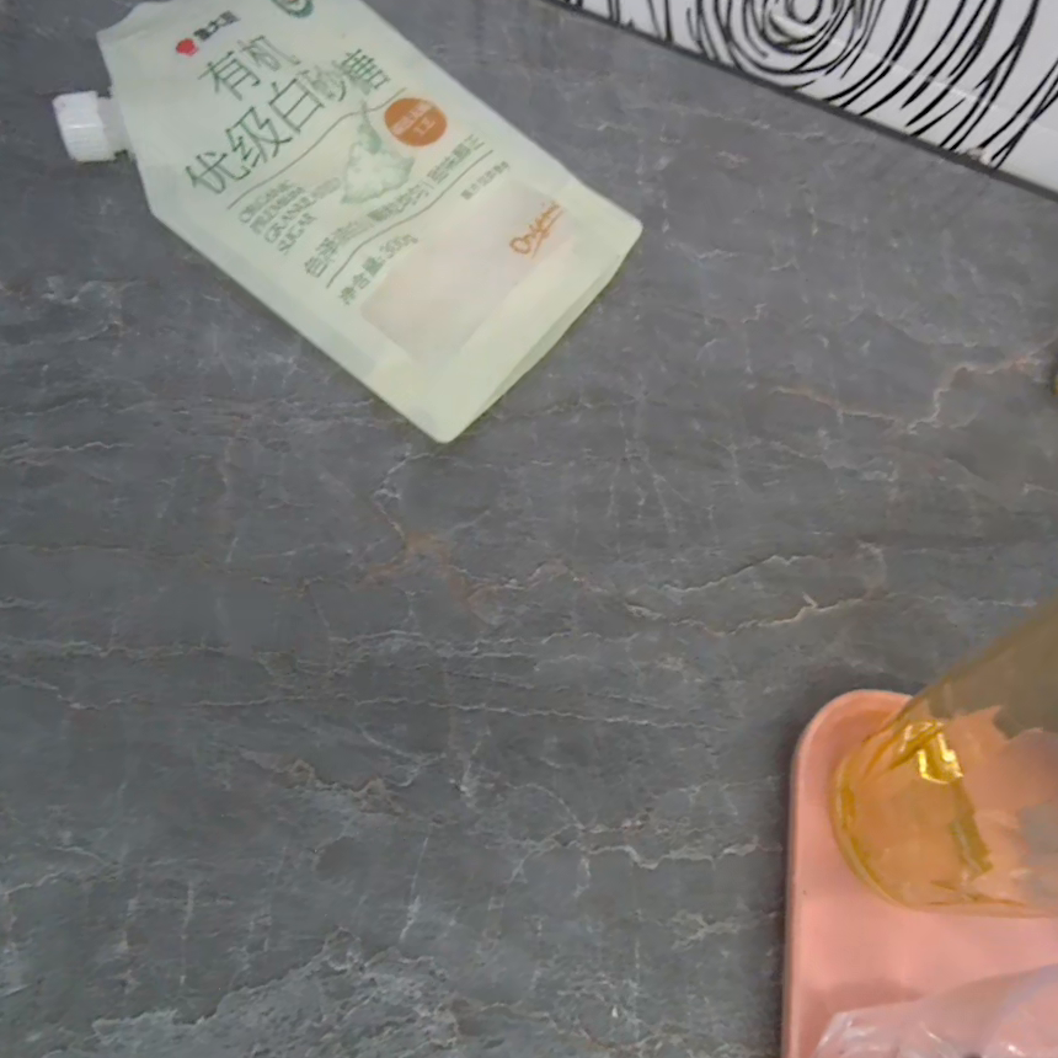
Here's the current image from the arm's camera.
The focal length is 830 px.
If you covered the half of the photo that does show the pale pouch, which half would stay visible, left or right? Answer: Right.
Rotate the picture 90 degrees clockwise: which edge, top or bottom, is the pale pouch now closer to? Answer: Top.
